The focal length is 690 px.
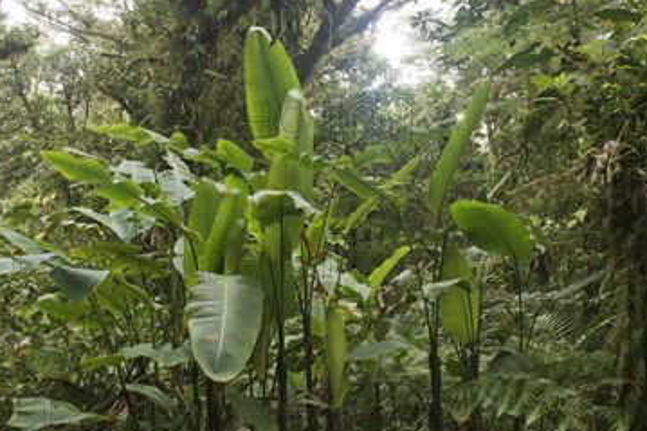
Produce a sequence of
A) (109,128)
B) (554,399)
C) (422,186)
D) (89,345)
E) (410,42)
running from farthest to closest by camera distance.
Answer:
(410,42) → (422,186) → (89,345) → (109,128) → (554,399)

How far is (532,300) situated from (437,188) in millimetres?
669

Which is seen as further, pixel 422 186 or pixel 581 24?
pixel 422 186

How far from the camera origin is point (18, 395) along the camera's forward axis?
333 cm

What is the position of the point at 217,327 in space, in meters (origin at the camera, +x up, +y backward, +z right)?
(-0.33, -2.11, -0.31)

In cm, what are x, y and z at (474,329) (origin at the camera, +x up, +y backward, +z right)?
(-46, -276, 61)

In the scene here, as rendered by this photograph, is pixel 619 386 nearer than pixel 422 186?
Yes

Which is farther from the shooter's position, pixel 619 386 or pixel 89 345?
pixel 89 345

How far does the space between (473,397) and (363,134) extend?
6.32 m

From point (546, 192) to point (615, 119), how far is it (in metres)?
0.39

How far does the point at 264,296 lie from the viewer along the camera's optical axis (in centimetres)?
243

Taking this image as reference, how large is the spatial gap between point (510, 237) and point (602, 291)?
1.40 feet

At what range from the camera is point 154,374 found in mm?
2716

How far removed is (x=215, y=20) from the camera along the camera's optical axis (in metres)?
7.70

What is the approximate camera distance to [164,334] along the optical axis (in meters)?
2.79

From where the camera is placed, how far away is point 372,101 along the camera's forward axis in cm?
892

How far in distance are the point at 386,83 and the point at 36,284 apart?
616cm

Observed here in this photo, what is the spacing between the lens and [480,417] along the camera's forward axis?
2.80m

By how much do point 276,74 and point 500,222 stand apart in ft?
3.67

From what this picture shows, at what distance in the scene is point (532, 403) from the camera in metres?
2.40

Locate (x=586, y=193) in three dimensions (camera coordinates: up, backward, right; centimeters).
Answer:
(8, -254, 100)

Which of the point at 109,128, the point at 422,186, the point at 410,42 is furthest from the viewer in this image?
the point at 410,42

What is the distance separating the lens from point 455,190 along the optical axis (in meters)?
5.22
